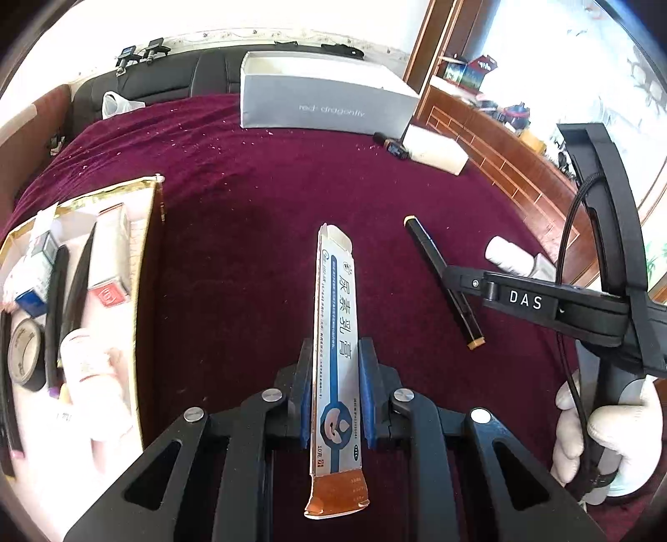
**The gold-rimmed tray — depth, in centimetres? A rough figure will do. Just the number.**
14

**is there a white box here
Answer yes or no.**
yes

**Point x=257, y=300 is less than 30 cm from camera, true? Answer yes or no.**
yes

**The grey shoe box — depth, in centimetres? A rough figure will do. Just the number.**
32

